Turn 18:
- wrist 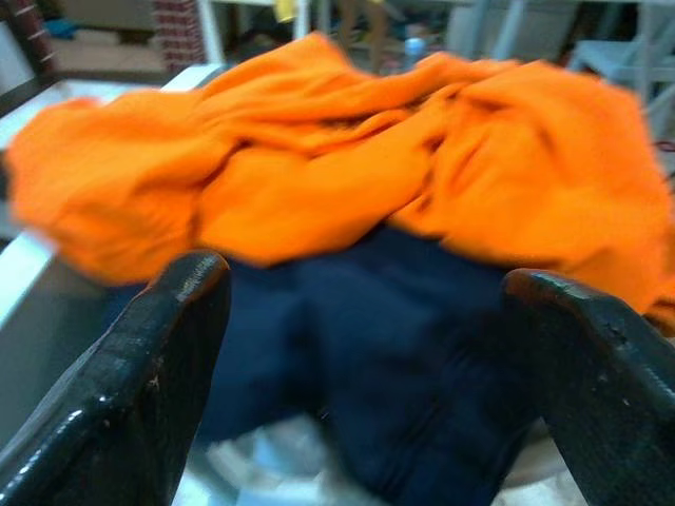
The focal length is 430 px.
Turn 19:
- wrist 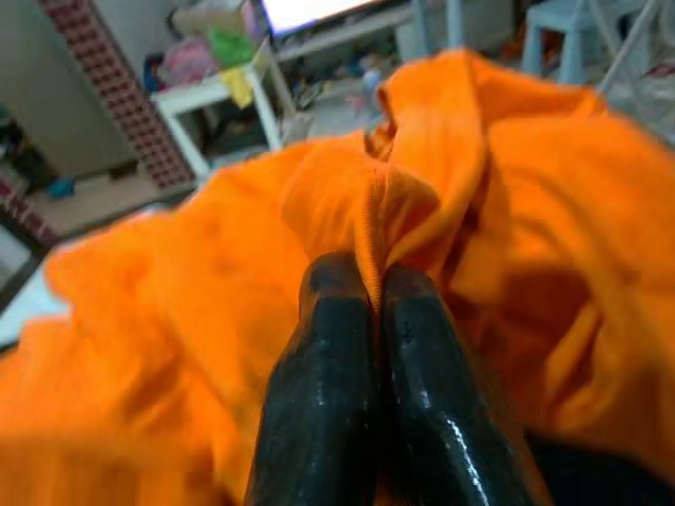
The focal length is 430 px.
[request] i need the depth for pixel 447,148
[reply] Roughly 12.6 centimeters.
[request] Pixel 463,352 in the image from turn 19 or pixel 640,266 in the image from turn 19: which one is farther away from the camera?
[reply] Pixel 640,266 in the image from turn 19.
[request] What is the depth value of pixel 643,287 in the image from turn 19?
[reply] Roughly 9.9 centimeters.
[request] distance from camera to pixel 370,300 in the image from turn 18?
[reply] Roughly 15.5 centimeters.
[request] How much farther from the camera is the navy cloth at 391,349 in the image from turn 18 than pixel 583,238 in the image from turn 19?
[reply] 4.2 centimeters.
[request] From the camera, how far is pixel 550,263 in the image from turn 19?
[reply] Roughly 10.5 centimeters.
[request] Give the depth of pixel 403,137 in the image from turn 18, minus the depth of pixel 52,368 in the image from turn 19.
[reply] 8.0 centimeters.
